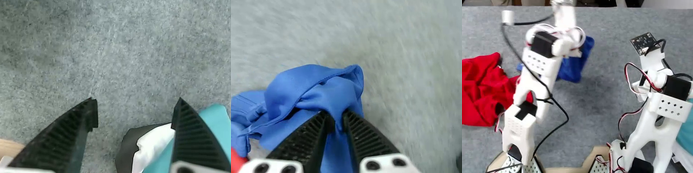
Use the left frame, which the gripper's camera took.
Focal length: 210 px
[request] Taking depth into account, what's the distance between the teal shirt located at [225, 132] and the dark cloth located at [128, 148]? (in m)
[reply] It comes to 0.126 m.
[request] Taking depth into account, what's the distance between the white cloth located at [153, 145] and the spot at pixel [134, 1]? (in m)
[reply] It comes to 0.184 m.
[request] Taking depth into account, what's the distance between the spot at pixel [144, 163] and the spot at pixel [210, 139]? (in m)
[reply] It comes to 0.188 m.
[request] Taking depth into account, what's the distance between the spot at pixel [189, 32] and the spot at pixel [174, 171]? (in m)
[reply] It comes to 0.252 m.
